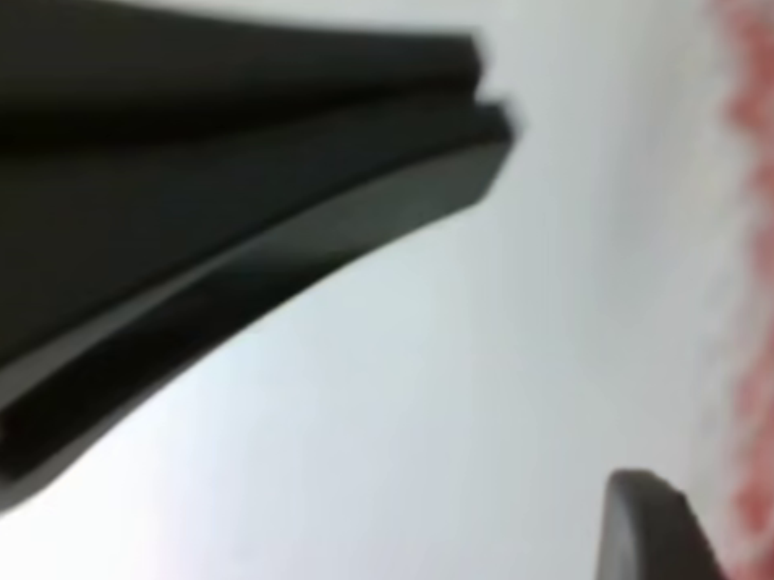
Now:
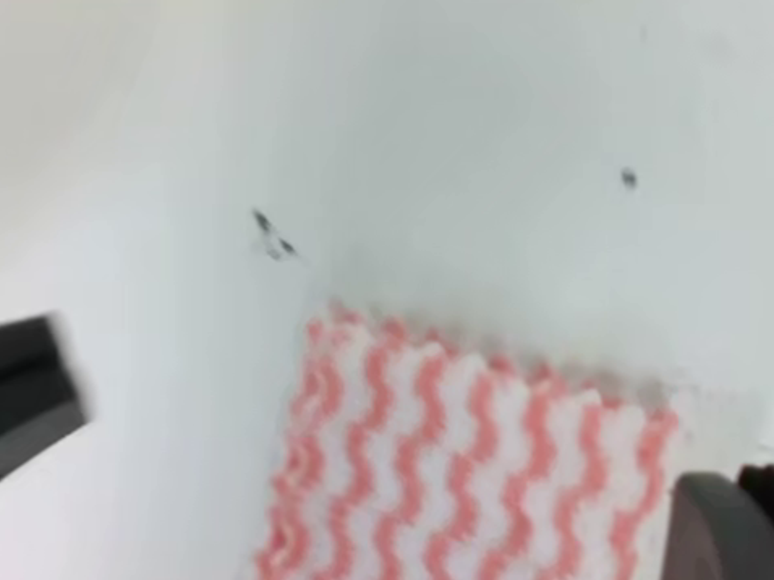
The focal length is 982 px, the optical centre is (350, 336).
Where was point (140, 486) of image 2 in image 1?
[581, 390]
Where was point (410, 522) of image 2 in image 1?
out of view
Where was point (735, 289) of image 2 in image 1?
out of view
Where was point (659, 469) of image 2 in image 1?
out of view
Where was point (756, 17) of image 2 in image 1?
out of view
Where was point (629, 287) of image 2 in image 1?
out of view
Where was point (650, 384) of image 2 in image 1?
out of view
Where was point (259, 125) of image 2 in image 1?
out of view
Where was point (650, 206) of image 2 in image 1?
out of view
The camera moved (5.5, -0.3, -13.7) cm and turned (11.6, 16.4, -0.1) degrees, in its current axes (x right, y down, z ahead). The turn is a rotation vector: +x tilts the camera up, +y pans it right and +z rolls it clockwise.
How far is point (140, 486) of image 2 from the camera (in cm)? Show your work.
In image 1: (581, 390)
Lens distortion: small
Corrected for the turn = (581, 390) rotated by (-11.6, -16.4, 0.1) degrees = (297, 592)
Shift in x = 297 − 140 = 157 px
Pixels from centre = 297 − 350 = -53 px
Depth = (focal length × move right − pixels from centre × move ahead) / shift = (982 × 5.5 − (-53) × (-13.7)) / 157 = (5401 − 726.1) / 157 = 4674.9 / 157 = 29.8 cm
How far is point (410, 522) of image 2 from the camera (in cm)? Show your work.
In image 1: out of view, so can't triangulate
Depth ≈ 27.2 cm
